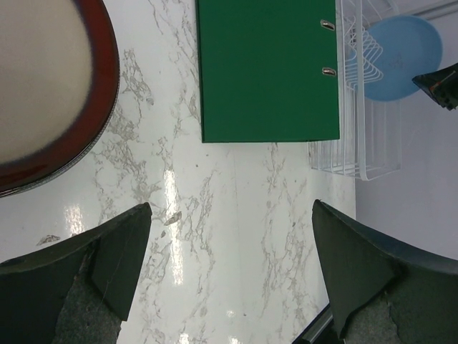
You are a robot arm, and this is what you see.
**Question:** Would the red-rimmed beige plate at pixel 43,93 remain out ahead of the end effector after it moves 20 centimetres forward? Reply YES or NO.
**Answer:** NO

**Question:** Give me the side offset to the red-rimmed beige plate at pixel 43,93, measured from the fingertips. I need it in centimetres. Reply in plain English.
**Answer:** With respect to the gripper tips, the lateral displacement of the red-rimmed beige plate at pixel 43,93 is 13.9 centimetres to the left.

